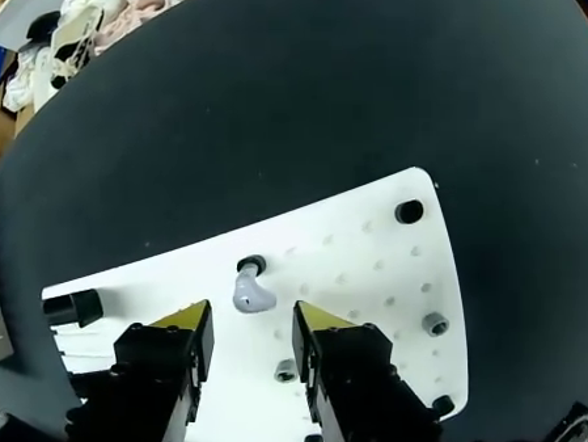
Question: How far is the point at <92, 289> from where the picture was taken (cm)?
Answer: The depth of the point at <92, 289> is 14.3 cm.

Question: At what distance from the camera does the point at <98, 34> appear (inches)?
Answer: The point at <98, 34> appears at a camera distance of 14.6 in.

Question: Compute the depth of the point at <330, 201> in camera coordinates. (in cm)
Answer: The point at <330, 201> is at a depth of 13.5 cm.

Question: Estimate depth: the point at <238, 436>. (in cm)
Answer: The distance between the lens and the point at <238, 436> is 14.0 cm.

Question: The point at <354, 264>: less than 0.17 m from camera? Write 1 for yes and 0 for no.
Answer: 1

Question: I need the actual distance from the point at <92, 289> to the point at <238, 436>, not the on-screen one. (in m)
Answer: The distance of the point at <92, 289> from the point at <238, 436> is about 0.138 m.

